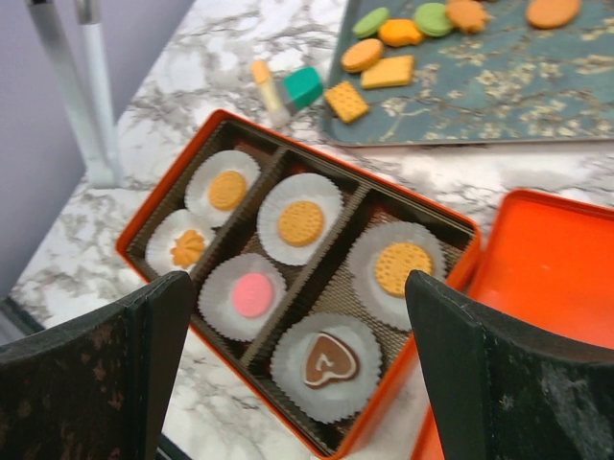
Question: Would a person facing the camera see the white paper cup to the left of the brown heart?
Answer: no

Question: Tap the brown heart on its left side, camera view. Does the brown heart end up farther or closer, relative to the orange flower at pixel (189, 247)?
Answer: farther

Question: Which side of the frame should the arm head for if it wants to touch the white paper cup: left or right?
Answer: left

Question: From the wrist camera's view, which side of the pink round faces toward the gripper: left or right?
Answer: right

